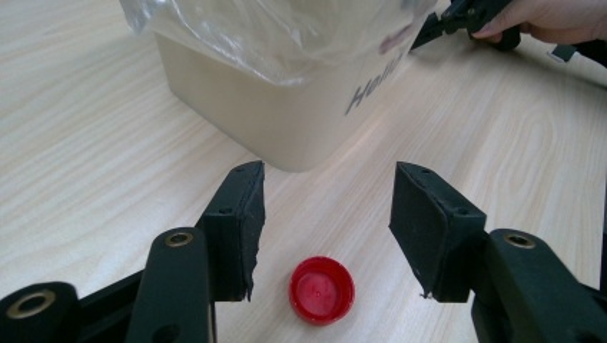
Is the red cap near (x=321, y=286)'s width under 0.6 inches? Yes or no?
No.
